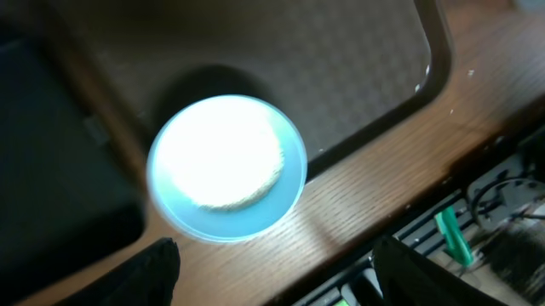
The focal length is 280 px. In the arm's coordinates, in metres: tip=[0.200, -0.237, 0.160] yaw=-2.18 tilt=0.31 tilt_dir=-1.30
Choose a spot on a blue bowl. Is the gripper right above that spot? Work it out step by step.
Blue bowl: pixel (210, 225)
Going straight down, the gripper lands at: (238, 153)
Gap right in the picture ≈ -0.026 m
Gap up in the picture ≈ -0.061 m
Picture right, in the arm's axes = (cos(yaw), sin(yaw)) = (cos(-2.18), sin(-2.18)) = (-0.572, -0.820)
Picture up, in the arm's axes = (-sin(yaw), cos(yaw)) = (0.820, -0.572)
Move = gap right × picture right + gap up × picture up = -0.026 × (-0.572, -0.820) + (-0.061) × (0.820, -0.572) = (-0.035, 0.056) m
Goal = tip + move = (0.200, -0.237) + (-0.035, 0.056) = (0.165, -0.181) m
Length of the move = √((-0.035)² + 0.056²) = 0.066 m
Lined up (within 0.02 m)? 0.066 ≥ 0.02, so no
